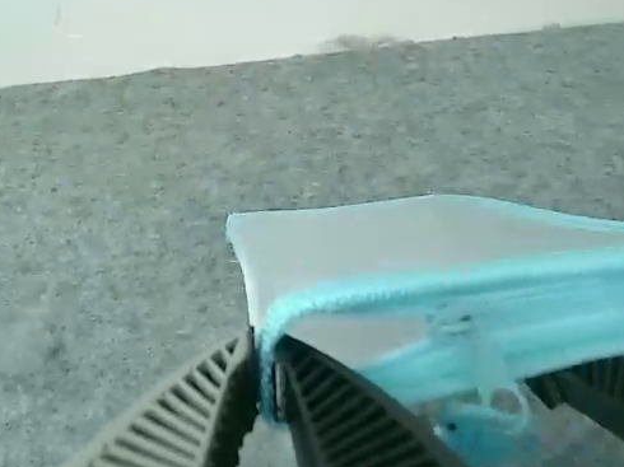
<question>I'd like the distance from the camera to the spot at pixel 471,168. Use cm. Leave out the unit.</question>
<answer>36.6</answer>
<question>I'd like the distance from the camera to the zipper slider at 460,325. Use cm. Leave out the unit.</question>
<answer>12.6</answer>
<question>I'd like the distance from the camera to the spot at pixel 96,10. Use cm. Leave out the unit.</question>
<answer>44.3</answer>
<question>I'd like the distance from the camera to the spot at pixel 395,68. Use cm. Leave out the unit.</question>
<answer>44.9</answer>
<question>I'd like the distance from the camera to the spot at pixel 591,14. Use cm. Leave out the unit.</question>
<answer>46.2</answer>
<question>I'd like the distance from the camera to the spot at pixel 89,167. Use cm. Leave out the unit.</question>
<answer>39.8</answer>
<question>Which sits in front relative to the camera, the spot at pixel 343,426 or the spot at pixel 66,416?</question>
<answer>spot at pixel 343,426</answer>
